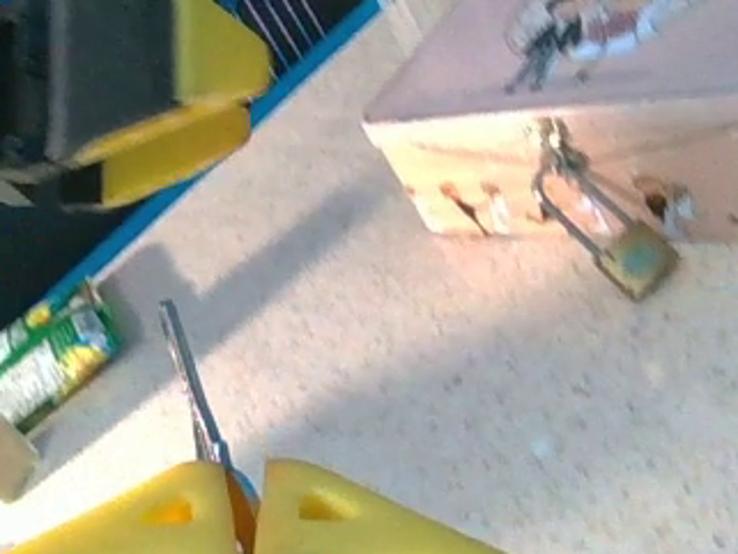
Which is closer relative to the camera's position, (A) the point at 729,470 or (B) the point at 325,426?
(A) the point at 729,470

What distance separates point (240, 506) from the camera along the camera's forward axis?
0.081 meters

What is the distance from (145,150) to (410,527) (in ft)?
0.881

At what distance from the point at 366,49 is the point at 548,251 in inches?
15.55

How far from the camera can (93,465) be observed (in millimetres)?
551

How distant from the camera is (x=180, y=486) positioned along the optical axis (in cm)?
8.5

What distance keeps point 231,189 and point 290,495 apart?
0.680 metres

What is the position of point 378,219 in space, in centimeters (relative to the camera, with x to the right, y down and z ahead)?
(0.5, -3.9, 60.3)

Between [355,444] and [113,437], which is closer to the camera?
[355,444]

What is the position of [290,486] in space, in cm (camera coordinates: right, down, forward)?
(-0.8, 1.9, 8.6)

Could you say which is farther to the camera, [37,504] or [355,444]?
[37,504]

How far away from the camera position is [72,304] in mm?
675

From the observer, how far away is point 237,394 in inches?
21.13

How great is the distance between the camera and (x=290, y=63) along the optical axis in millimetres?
916

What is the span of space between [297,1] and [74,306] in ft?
1.369

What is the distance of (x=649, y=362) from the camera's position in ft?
1.367

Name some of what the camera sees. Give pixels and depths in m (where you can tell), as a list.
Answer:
- key (198, 398)
- padlock (633, 260): 0.442 m

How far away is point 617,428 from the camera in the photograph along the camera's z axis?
39.9cm
